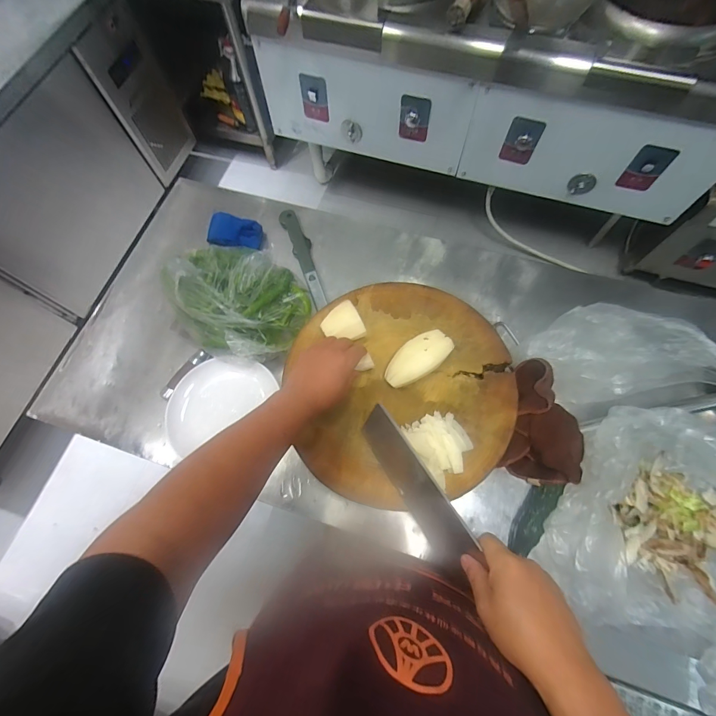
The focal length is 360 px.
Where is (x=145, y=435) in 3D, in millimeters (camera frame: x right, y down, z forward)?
(-374, 136, 627)

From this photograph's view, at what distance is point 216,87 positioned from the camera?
1.909 m

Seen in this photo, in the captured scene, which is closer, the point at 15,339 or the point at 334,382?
the point at 334,382

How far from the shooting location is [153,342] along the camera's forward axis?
2.261 feet

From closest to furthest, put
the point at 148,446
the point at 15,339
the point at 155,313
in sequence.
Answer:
the point at 148,446 → the point at 155,313 → the point at 15,339

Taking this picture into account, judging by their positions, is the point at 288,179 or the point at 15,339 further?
the point at 288,179

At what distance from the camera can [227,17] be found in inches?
52.62

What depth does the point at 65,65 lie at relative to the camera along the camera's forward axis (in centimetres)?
117.4

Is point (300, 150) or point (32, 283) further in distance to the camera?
point (300, 150)

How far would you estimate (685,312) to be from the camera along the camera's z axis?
2.177 feet

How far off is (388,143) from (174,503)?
1411mm

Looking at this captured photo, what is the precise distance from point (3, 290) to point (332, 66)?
4.399 feet

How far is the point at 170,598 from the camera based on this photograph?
10.67 inches

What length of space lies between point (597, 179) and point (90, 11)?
1799 mm

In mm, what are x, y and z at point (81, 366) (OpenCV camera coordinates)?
(-524, 16, 675)

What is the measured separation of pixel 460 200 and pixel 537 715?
182.7 cm

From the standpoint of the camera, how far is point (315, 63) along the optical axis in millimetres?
1209

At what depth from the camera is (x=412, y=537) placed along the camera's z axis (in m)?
0.546

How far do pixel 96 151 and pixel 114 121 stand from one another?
5.22 inches

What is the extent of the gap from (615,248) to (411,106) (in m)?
1.189

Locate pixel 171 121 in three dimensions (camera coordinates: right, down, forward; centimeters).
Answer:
(-89.2, -113.1, 170.3)

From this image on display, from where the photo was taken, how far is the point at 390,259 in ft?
2.506

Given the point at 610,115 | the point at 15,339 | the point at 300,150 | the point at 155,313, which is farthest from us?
the point at 300,150
